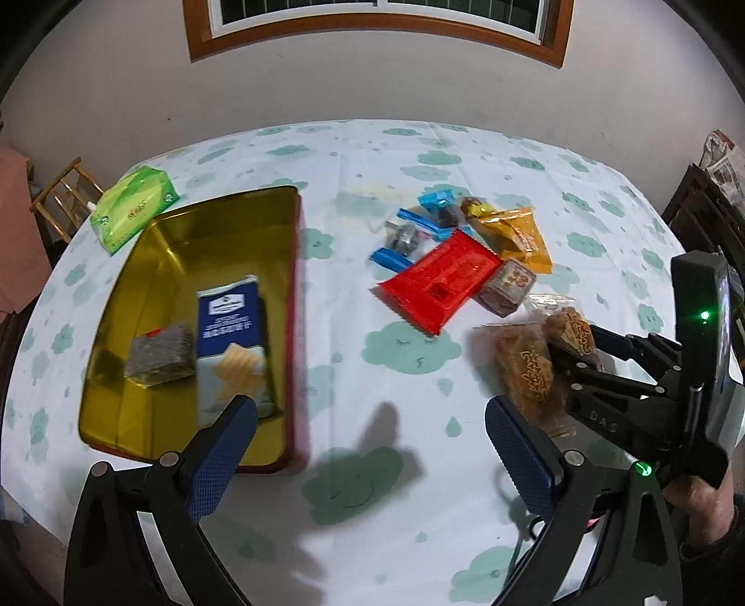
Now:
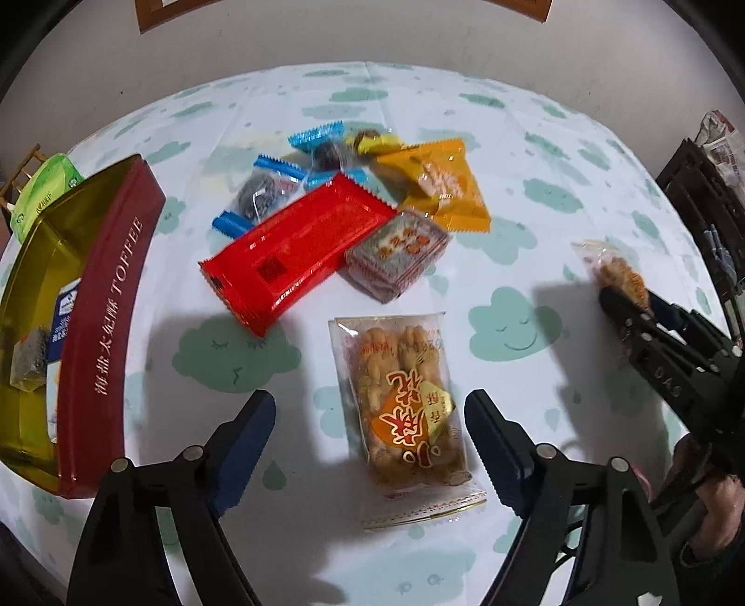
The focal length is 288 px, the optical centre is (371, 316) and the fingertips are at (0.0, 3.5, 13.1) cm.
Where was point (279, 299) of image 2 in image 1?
[447, 312]
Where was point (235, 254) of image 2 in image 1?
[406, 281]
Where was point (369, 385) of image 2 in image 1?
[513, 360]
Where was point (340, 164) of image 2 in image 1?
[457, 222]
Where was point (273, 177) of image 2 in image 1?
[417, 228]
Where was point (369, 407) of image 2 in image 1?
[513, 371]
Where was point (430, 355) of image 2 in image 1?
[539, 343]
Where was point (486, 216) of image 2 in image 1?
[550, 263]
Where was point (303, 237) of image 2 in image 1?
[452, 273]
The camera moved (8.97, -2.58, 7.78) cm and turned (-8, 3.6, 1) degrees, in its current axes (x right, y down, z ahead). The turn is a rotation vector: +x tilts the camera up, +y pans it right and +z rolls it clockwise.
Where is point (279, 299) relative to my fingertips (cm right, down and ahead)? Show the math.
Same point in image 1: (447, 312)
Lens distortion: small
Corrected for the turn = (447, 312) rotated by (8, -3.6, -1) degrees = (428, 271)
Disparity in x = 428 − 279 = 149 px
Pixels from centre = 428 − 371 = 57 px
Depth = (focal length × move right − pixels from centre × move ahead) ÷ disparity = (288 × 8.97 − 57 × 7.78) ÷ 149 = (2583.36 − 443.46) ÷ 149 = 2139.9 ÷ 149 = 14.4 cm
Right of the camera ≈ -4.8 cm
Down from the camera ≈ -0.9 cm
Offset = (right, down, depth) − fingertips = (-4.8, -0.9, 14.4) − (0.0, 3.5, 13.1) = (-4.8, -4.4, 1.3) cm
Between the fingers? no
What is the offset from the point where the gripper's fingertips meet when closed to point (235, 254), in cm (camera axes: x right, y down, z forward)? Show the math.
Same point in image 1: (406, 281)
Lens distortion: too large to triangulate
Depth by eye ≈ 14.4 cm
Right of the camera ≈ -7.5 cm
Down from the camera ≈ -3.4 cm
Offset = (right, down, depth) − fingertips = (-7.5, -3.4, 14.4) − (0.0, 3.5, 13.1) = (-7.5, -6.9, 1.3) cm
Between the fingers? no
